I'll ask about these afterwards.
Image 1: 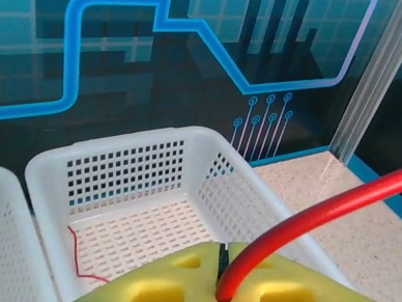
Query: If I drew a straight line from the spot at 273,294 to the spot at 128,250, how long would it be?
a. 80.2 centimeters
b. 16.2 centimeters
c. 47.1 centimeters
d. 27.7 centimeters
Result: c.
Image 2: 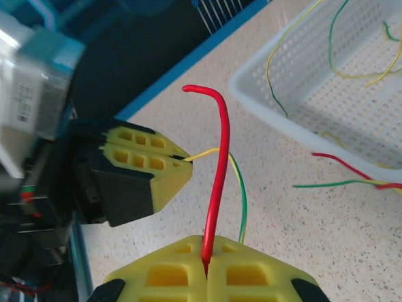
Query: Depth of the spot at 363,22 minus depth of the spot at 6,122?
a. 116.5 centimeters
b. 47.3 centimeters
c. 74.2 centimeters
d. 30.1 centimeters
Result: d.
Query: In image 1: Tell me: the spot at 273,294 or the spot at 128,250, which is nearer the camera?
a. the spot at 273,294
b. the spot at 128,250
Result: a.
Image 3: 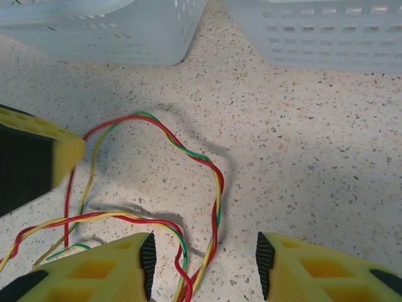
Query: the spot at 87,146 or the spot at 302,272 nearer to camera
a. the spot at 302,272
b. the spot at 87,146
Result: a.
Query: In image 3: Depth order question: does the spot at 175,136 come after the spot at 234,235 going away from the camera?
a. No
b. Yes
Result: b.
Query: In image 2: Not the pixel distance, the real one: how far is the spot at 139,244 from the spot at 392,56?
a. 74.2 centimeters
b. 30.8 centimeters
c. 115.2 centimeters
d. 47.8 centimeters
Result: d.
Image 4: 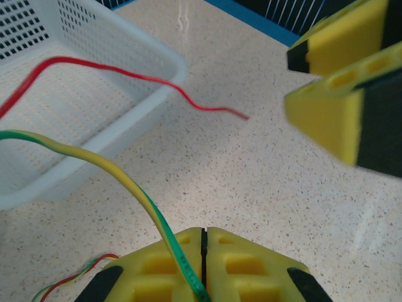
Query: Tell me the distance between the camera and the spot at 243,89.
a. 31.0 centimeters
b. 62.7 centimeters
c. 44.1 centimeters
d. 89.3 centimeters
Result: c.
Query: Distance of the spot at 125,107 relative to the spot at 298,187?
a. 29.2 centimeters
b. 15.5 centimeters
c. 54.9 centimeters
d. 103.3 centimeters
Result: a.
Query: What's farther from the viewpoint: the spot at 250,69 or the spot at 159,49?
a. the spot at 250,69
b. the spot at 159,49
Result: a.
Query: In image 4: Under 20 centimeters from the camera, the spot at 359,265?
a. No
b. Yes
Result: a.
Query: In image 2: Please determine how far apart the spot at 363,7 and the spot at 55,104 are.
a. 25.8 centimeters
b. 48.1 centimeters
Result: b.
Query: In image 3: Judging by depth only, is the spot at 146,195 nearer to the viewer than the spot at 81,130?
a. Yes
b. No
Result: a.
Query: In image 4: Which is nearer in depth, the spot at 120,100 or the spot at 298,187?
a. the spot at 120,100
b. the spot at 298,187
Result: b.
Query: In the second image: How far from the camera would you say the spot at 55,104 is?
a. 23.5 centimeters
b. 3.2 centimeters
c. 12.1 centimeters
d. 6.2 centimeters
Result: c.
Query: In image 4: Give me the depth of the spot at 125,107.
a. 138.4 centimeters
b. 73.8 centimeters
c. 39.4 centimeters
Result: c.
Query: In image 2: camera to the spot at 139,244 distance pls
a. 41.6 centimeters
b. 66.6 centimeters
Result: a.
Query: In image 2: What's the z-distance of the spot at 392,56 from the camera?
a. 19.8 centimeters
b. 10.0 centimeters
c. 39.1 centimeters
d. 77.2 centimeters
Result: c.
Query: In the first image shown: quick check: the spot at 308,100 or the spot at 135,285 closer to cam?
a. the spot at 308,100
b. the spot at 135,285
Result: b.
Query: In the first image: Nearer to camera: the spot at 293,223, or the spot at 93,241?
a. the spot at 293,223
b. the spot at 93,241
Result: a.
